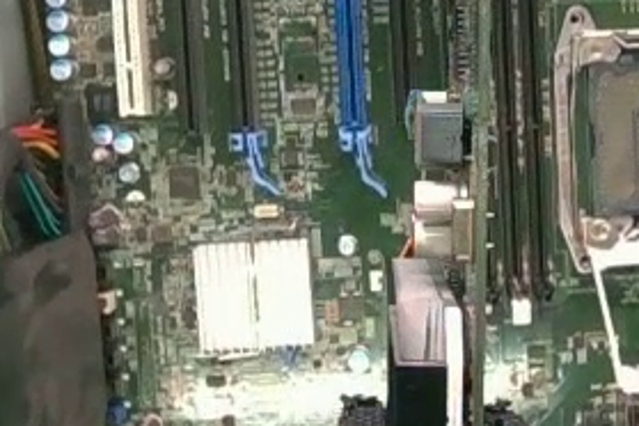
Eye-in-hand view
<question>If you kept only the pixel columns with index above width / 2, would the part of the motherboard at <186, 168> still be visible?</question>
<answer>no</answer>
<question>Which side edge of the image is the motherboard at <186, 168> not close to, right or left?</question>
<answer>right</answer>
